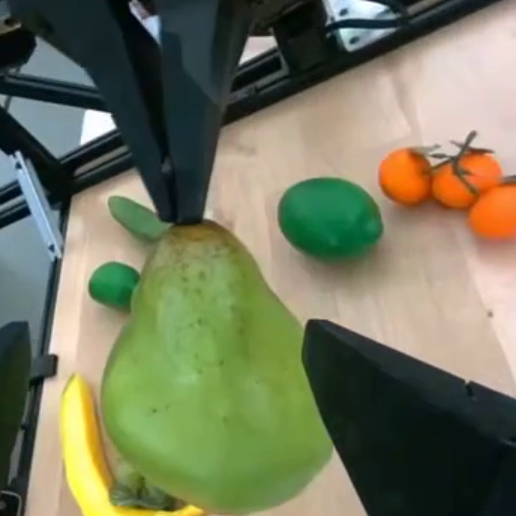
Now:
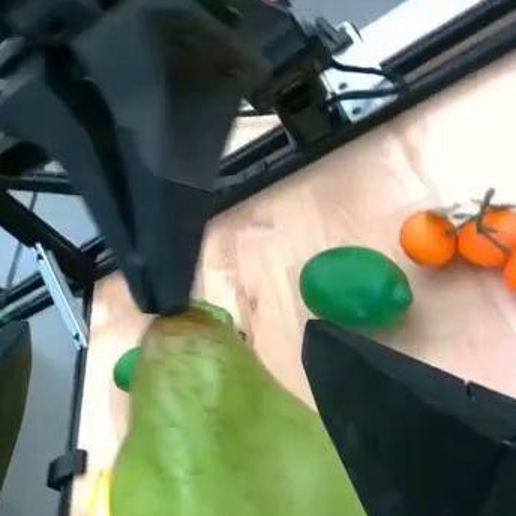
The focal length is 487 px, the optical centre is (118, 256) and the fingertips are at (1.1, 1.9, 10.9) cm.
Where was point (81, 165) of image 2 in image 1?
[111, 69]
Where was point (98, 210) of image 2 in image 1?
[123, 116]
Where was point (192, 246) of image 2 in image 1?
[209, 161]
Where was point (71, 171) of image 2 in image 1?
[96, 70]
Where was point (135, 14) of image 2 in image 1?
out of view
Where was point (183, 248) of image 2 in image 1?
[205, 160]
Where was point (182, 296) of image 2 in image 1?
[200, 207]
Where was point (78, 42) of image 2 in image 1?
out of view
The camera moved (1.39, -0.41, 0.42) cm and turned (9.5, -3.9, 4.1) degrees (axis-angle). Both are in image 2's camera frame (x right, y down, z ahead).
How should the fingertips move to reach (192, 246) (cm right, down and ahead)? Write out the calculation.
In image 1: (209, 161)
Lens distortion: small
Without the rotation = (209, 161) rotated by (-9.5, 3.9, -4.1) degrees = (238, 235)
Shift in x = 238 - 192 = 46 px
Pixels from centre = 238 - 118 = 120 px
Depth = (focal length · move right - pixels from centre · move ahead) / shift = (487 · 1.39 - 120 · 0.42) / 46 = (676.93 - 50.4) / 46 = 626.53 / 46 = 13.6 cm
Right of the camera = (x - centre x) · depth / focal length = (192 - 118) · 13.6 / 487 = 2.1 cm
Down from the camera = (y - centre y) · depth / focal length = (246 - 256) · 13.6 / 487 = -0.3 cm
Offset = (right, down, depth) - fingertips = (2.1, -0.3, 13.6) - (1.1, 1.9, 10.9) = (1.0, -2.2, 2.7) cm
Would the fingertips close on that exact spot? no
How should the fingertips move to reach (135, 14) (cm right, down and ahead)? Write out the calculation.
In image 1: out of view, so can't triangulate
Estimated depth ≈ 11.8 cm
Right of the camera = (x - centre x) · depth / focal length = (135 - 118) · 11.8 / 487 = 0.4 cm
Down from the camera = (y - centre y) · depth / focal length = (14 - 256) · 11.8 / 487 = -5.9 cm
Offset = (right, down, depth) - fingertips = (0.4, -5.9, 11.8) - (1.1, 1.9, 10.9) = (-0.7, -7.8, 0.9) cm
Would the fingertips close on that exact spot? no
